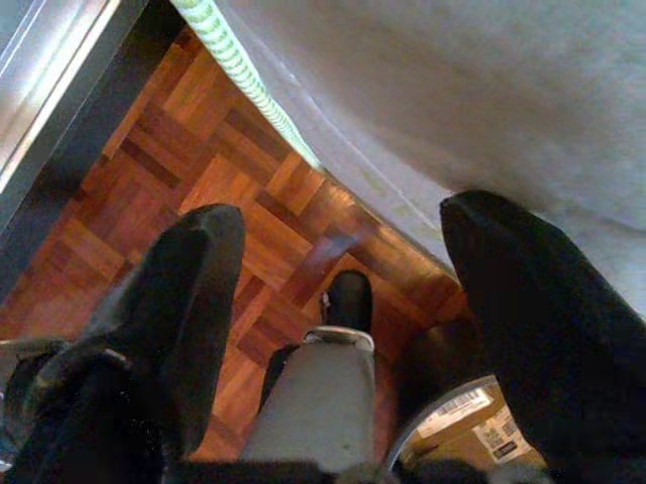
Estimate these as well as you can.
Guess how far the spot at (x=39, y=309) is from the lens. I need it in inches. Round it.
29

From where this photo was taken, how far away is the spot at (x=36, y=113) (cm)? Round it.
58

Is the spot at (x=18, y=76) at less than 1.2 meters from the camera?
Yes.

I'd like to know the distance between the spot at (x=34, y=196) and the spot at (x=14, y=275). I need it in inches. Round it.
7

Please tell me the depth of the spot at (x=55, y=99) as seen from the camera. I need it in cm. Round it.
58

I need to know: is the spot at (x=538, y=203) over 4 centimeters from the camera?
Yes.

